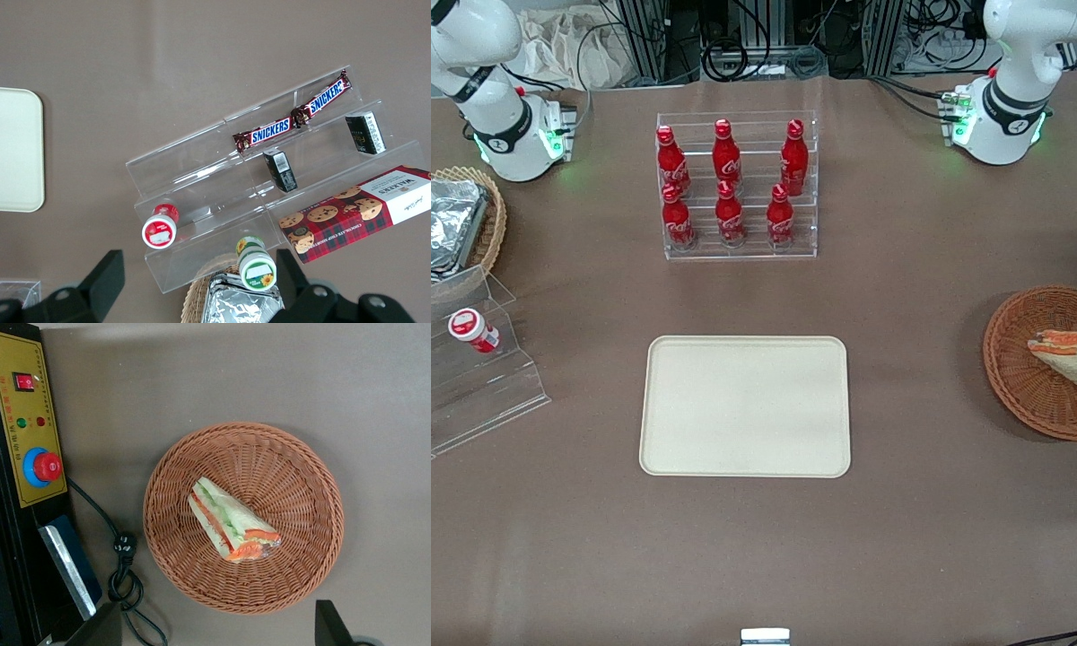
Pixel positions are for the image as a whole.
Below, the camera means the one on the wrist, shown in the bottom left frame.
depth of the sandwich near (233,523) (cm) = 43.8
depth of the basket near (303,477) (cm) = 50.3
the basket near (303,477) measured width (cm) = 29.3
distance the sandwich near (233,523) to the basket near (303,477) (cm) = 13.2
